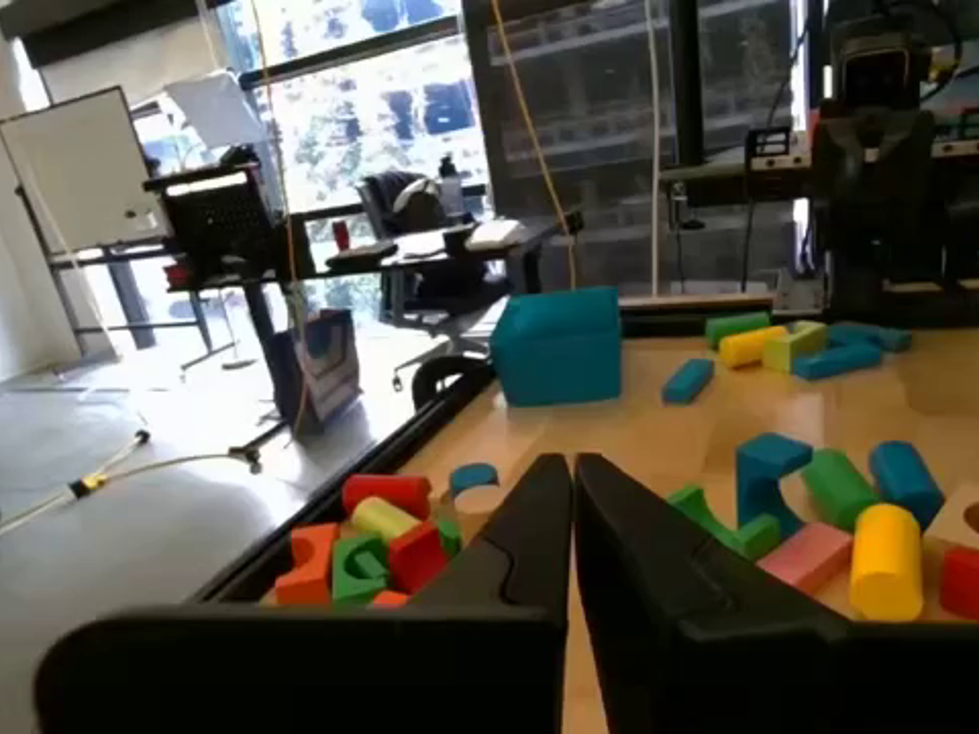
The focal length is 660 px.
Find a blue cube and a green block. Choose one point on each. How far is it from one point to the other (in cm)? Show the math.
Blue cube: pixel (557, 357), depth ≈ 60.7 cm
Green block: pixel (839, 488), depth ≈ 37.3 cm
Offset across the image ≈ 15.9 cm
Depth offset = 60.7 - 37.3 = 23.4 cm
Distance = √(offset across the image² + depth offset²) = √(15.9² + 23.4²) = 28.3 cm
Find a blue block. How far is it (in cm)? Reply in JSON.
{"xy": [906, 486], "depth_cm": 36.5}
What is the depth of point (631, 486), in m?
0.090
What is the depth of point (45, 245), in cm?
422.5
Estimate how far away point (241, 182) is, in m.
2.327
